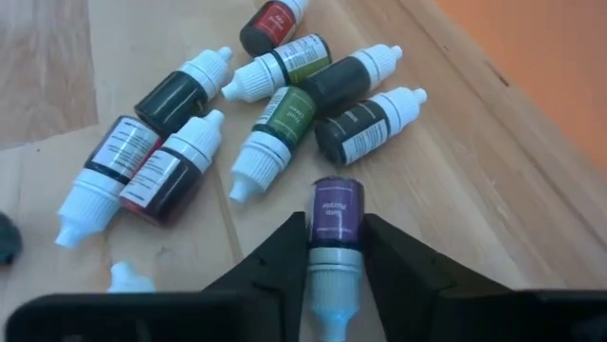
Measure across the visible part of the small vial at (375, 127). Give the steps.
Real size ≈ 1.7 cm
Endpoints: (363, 101), (383, 143)
Size in the image = √((383 - 363)² + (143 - 101)²) = 47 px
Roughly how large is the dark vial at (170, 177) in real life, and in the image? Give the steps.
Real size ≈ 4.9 cm
Endpoints: (140, 215), (222, 114)
Size in the image = √((222 - 140)² + (215 - 114)²) = 130 px
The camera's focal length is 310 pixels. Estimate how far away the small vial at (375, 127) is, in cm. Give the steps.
Distance = focal length × real size / size in the image = 310 × 1.7 / 47 = 11.2 cm
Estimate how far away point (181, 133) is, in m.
0.11
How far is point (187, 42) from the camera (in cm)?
15.4
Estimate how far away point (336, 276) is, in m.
0.09
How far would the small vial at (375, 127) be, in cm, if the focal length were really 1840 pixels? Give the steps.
Distance = focal length × real size / size in the image = 1840 × 1.7 / 47 = 66.6 cm
